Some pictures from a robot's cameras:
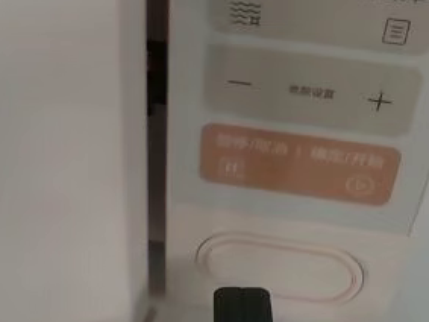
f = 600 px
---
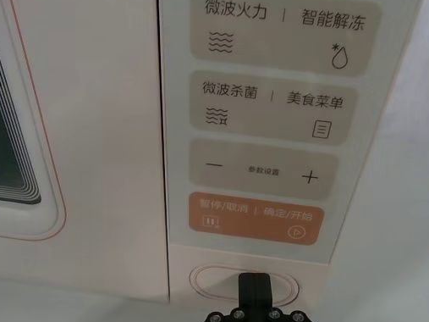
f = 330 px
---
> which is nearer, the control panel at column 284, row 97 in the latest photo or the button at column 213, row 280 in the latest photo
the control panel
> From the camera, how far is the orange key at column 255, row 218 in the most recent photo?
about 14.7 centimetres
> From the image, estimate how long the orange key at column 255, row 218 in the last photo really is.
about 5.8 centimetres
